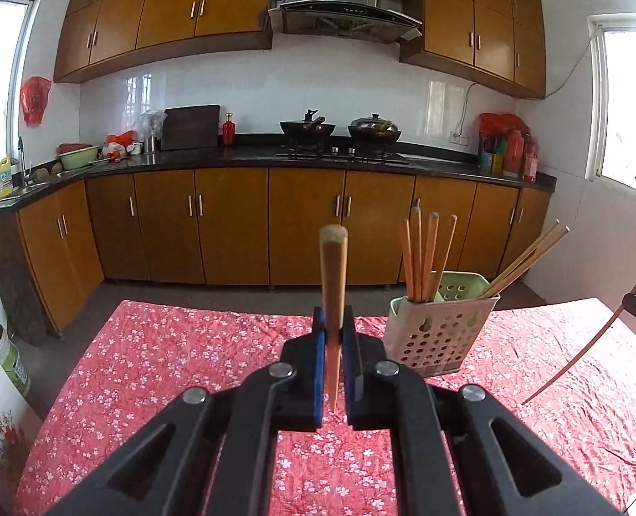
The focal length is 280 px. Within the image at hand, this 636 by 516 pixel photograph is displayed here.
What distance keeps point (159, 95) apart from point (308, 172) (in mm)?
1339

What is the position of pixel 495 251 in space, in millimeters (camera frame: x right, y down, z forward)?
(1216, -32, 1651)

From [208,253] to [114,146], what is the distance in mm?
1107

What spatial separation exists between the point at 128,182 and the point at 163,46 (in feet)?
2.829

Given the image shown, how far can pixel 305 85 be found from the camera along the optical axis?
161.5 cm

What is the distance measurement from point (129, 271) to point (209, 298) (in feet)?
1.926

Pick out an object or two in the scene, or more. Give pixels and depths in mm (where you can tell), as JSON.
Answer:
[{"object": "red floral cloth", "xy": [174, 359], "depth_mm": 359}, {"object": "cabinets", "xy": [170, 0]}]

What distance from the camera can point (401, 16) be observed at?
105.6 cm

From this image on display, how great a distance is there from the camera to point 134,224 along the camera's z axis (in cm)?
135.2

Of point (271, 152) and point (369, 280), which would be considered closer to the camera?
point (271, 152)

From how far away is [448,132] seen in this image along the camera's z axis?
1.810m

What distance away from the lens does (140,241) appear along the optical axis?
4.606ft

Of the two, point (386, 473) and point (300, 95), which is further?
point (300, 95)

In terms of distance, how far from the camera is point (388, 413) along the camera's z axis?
67 mm

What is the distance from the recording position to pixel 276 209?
140.3 cm

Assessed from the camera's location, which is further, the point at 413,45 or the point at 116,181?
the point at 413,45

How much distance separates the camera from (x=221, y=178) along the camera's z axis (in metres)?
1.299

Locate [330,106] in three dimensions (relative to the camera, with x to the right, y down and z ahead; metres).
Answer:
(0.078, -1.020, 1.690)
